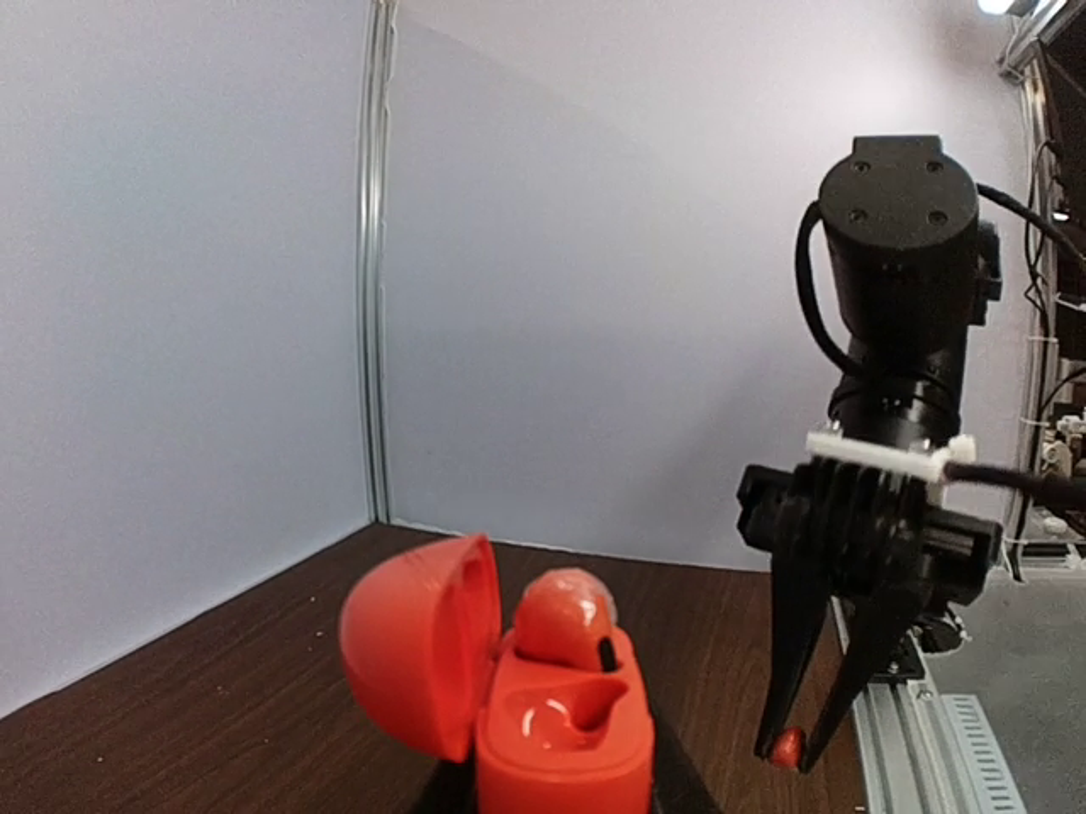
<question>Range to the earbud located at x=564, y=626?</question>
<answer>8 cm.</answer>
